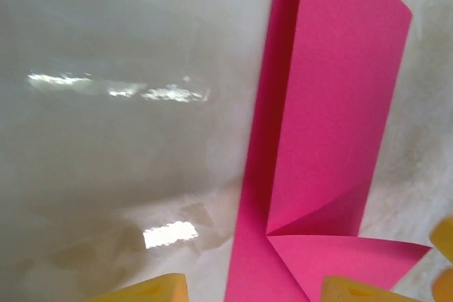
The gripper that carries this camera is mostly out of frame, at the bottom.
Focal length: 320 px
(1) Which side of the fingers is the paper at pixel (x=339, y=30) on, and how far over?
Solution: It comes to 1.3 inches to the right.
(2) 6.5 inches forward along the gripper axis — would that still leave it short of the paper at pixel (x=339, y=30)? (Y/N)
Solution: N
(3) What's the end-effector-frame vertical offset between the gripper's line and the paper at pixel (x=339, y=30)?
Solution: Offset is 2.7 inches up.
